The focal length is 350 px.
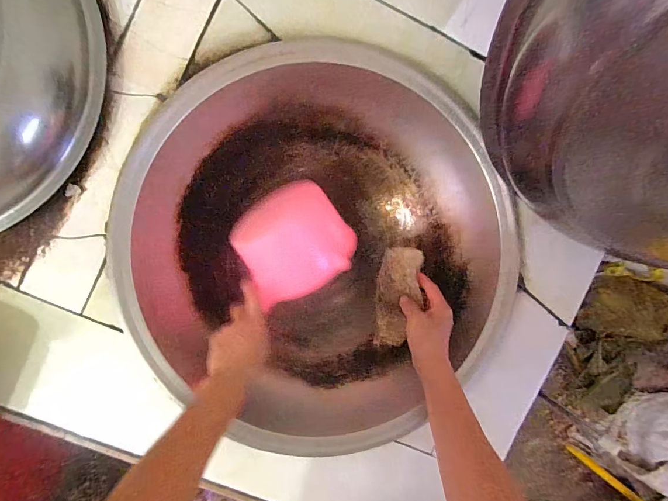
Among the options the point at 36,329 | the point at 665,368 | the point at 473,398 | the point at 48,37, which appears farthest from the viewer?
the point at 665,368

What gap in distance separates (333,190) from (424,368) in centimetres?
33.3

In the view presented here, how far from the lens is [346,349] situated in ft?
1.948

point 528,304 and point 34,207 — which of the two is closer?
point 34,207

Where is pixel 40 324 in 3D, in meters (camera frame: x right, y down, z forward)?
(-0.383, 0.097, 0.436)

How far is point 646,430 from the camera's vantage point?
3.463 ft

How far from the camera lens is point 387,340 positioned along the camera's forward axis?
0.524 m

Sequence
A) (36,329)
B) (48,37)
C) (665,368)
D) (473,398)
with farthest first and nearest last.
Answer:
(665,368)
(473,398)
(36,329)
(48,37)

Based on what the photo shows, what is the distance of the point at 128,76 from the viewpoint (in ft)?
1.459

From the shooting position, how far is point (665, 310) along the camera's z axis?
3.228 feet

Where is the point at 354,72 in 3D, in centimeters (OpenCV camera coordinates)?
(2.8, -25.4, 52.6)

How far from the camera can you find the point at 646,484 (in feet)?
3.369

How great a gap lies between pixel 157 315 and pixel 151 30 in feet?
1.190

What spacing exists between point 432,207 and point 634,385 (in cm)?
101.3

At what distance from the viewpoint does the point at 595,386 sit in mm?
1132

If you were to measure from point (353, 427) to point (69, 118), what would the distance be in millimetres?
562

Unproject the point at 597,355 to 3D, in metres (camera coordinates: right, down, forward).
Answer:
(0.819, 0.332, 1.117)

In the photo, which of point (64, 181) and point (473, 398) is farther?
point (473, 398)

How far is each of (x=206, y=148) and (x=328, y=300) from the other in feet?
1.039

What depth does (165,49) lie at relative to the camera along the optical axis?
454 mm

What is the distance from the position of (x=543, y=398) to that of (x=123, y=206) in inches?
53.68

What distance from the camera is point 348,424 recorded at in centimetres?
52.9

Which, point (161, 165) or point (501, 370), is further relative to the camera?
point (501, 370)
